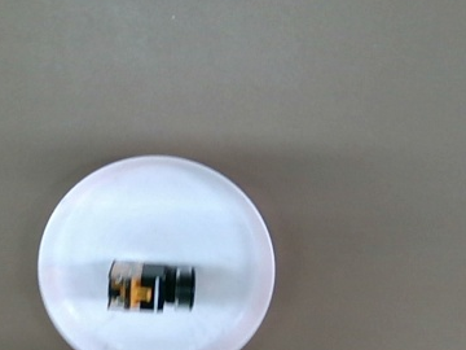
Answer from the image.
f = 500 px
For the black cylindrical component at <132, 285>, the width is 0.04 metres.
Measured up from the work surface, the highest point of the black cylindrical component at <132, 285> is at 0.03 metres.
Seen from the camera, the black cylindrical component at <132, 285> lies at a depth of 0.38 metres.
